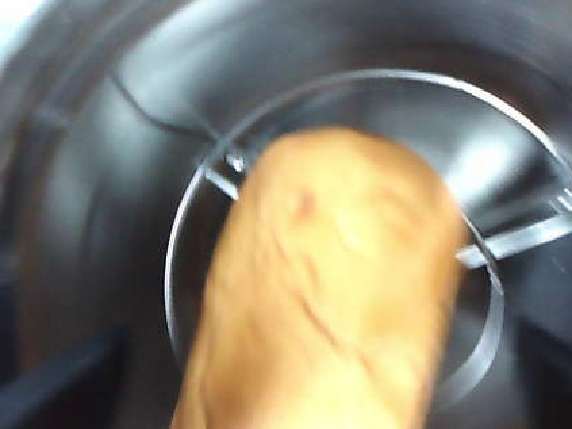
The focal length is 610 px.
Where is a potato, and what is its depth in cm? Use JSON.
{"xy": [331, 284], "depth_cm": 10.3}
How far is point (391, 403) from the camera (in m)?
0.101
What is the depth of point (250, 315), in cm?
10.4
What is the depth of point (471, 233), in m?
0.149
